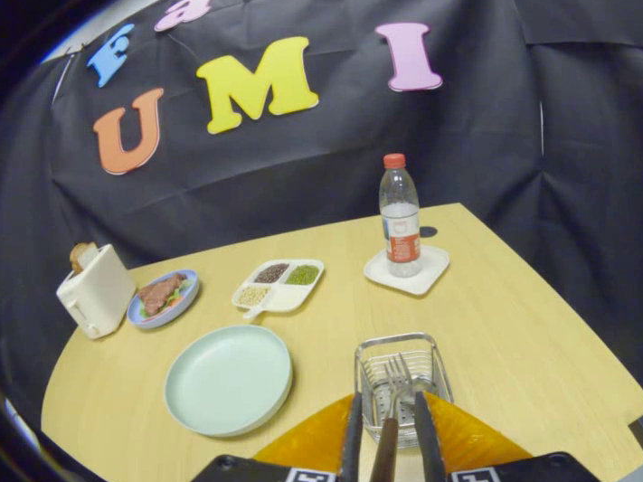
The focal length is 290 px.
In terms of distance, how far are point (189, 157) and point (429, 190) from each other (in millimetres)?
795

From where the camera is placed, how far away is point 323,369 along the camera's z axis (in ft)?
1.125

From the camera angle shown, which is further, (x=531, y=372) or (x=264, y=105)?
(x=264, y=105)

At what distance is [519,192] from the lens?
80.3 cm

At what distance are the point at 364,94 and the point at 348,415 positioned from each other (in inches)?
35.33

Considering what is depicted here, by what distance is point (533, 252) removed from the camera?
85.7cm

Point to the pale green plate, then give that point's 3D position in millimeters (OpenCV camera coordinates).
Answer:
(228, 379), at (-144, 211, 351)

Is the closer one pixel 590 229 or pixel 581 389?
pixel 581 389

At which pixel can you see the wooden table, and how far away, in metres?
[534,343], 0.273 metres

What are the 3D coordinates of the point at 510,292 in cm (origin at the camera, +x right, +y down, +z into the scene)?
(29.4, 9.0, 38.3)

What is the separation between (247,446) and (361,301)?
313 millimetres

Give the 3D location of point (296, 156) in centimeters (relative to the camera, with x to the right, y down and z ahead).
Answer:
(-8.8, -29.2, 85.6)

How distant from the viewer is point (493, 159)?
786mm

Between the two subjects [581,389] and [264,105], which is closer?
[581,389]

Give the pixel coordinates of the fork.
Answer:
(389,444)

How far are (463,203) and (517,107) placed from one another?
17.05 inches

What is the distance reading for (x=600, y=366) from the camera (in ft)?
0.623

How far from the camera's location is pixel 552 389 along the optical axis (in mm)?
200

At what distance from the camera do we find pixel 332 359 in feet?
1.168

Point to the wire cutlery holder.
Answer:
(402, 371)

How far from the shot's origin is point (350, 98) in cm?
77.7
